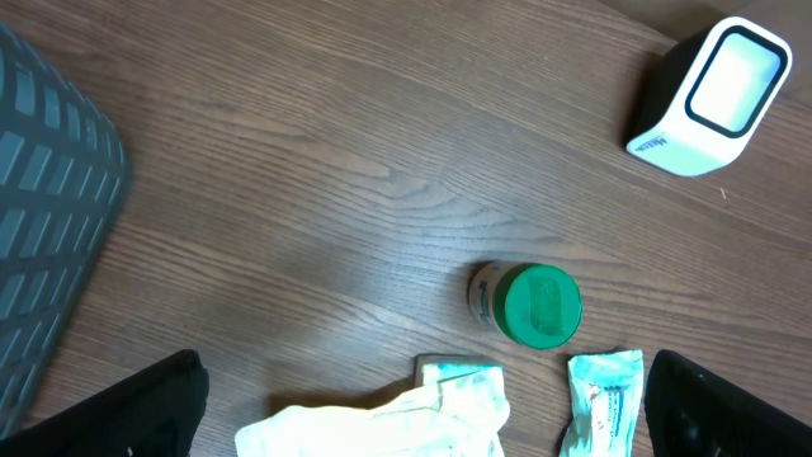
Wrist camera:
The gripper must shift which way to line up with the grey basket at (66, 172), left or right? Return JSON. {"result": "left"}
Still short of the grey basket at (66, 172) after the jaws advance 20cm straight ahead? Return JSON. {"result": false}
